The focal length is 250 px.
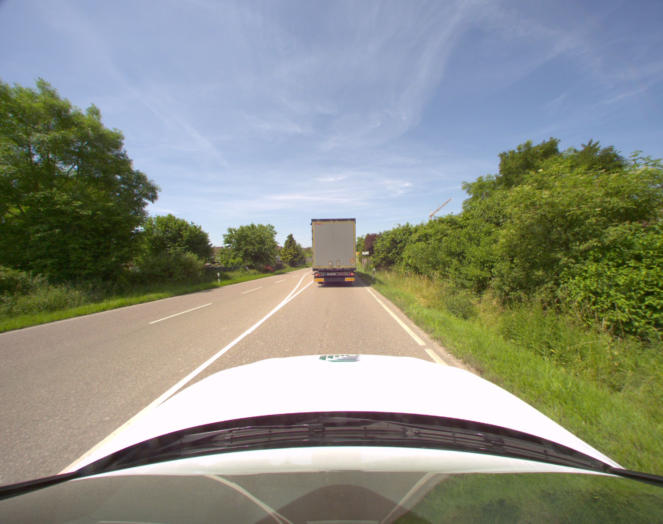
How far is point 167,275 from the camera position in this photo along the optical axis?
17280 mm

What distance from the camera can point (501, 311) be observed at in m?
5.71

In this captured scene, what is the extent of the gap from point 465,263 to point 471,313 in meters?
2.81

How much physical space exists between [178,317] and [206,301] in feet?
11.1

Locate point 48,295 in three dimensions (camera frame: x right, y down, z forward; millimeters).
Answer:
(-10997, 1321, 9474)

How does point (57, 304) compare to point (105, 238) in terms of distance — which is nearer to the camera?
point (57, 304)

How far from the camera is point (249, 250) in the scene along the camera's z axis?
31294 mm

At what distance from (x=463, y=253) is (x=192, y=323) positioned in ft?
34.2

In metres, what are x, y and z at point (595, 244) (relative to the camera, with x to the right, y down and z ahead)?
(5.78, -0.35, 5.54)

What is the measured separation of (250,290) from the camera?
1368 centimetres

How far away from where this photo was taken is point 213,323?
6333mm

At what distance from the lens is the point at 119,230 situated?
41.9ft

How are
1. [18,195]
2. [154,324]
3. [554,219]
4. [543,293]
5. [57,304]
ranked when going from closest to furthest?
[543,293] < [154,324] < [554,219] < [57,304] < [18,195]

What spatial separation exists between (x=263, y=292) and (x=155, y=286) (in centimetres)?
733

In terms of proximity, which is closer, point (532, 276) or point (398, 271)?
point (532, 276)

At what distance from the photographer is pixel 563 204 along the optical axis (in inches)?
223

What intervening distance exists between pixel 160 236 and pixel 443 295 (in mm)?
20454

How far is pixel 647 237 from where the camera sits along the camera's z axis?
4.61m

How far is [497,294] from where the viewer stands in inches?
316

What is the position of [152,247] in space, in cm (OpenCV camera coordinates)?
(-1381, -98, 1869)

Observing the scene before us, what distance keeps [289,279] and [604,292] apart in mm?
19083

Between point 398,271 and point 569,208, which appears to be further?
point 398,271

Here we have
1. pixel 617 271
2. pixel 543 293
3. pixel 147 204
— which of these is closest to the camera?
pixel 617 271
